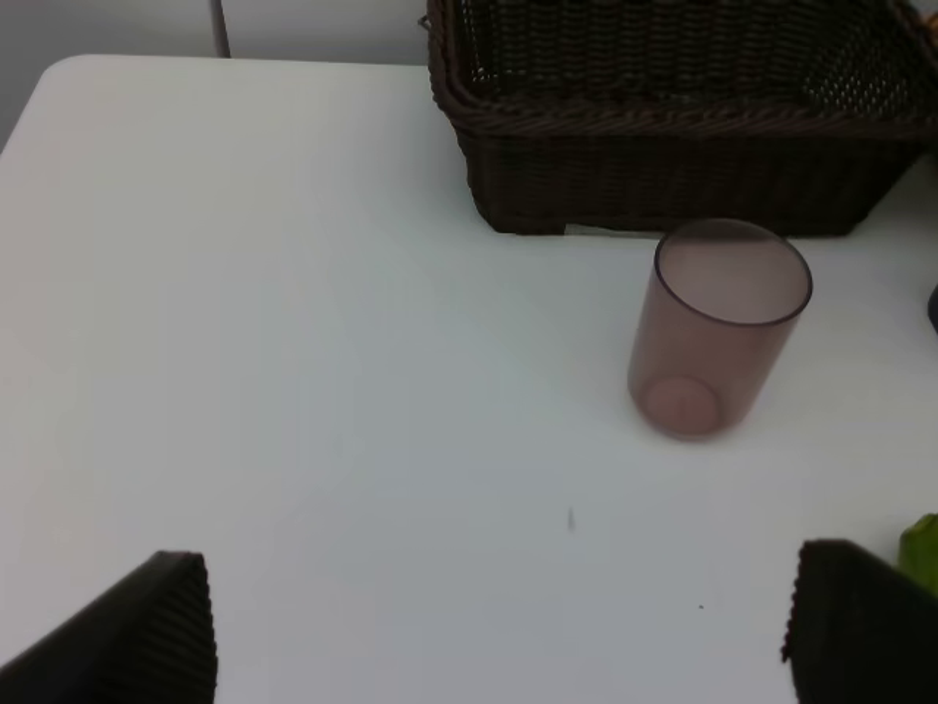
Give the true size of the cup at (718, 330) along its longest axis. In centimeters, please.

10.5 centimeters

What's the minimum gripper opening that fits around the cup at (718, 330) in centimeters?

6.4 centimeters

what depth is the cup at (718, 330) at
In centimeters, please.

37.7 centimeters

